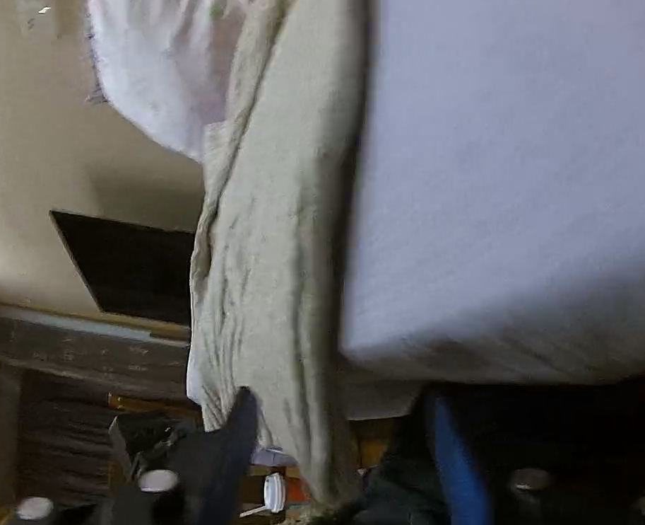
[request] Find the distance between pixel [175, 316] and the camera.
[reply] approx. 2.11 m
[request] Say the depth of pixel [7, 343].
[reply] approx. 3.11 m
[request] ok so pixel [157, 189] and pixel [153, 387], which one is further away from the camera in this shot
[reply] pixel [153, 387]
